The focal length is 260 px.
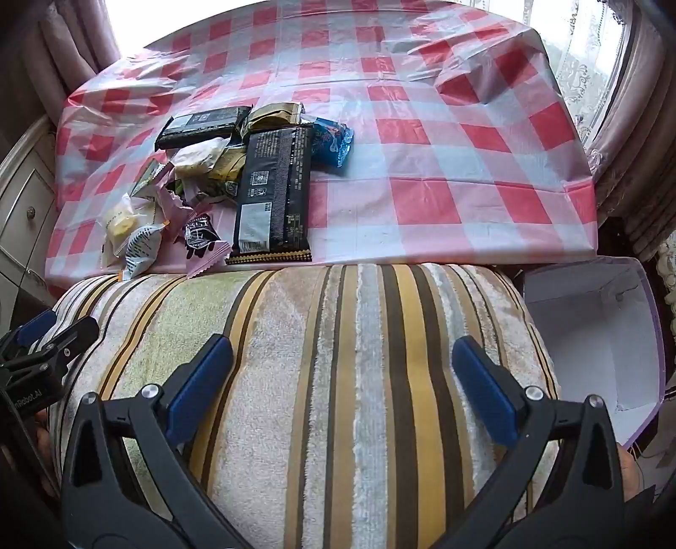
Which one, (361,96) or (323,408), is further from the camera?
(361,96)

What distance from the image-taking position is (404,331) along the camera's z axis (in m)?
0.11

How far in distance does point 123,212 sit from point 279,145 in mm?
180

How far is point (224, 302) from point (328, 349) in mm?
63

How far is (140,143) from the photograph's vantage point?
322 mm

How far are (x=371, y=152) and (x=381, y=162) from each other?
0.02 meters

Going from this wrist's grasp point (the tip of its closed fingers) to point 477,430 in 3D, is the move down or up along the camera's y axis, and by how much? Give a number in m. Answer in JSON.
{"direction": "down", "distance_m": 0.027}

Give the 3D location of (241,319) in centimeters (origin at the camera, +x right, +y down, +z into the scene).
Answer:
(-4.9, 2.7, 11.8)

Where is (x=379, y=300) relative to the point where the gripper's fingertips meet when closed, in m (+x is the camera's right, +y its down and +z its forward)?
(0.017, -0.019, -0.006)

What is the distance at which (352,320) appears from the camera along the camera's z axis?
0.11 meters

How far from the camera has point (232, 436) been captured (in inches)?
2.90

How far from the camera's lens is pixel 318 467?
66 millimetres

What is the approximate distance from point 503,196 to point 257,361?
25.1cm

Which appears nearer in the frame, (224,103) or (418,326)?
(418,326)

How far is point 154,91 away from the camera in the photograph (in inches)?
13.98

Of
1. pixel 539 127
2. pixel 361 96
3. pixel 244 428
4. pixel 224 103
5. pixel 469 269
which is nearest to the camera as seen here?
pixel 244 428

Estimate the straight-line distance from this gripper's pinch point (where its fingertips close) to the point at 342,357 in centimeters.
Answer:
2.8

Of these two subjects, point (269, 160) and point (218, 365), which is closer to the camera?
point (218, 365)

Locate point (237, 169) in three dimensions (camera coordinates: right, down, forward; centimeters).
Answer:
(-9.5, -8.5, 21.1)

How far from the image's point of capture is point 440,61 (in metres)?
0.32

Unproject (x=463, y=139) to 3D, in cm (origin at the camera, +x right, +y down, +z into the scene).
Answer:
(14.4, -14.7, 26.1)

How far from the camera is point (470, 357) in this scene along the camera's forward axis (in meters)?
0.09

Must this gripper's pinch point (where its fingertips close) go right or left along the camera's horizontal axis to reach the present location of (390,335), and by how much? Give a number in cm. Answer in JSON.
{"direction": "right", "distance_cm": 2.0}

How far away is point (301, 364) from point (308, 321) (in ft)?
0.07

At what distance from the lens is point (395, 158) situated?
0.24 m

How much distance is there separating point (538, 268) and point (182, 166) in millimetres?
367

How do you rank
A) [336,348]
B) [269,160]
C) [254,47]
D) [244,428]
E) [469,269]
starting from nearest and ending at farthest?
[244,428] → [336,348] → [469,269] → [269,160] → [254,47]
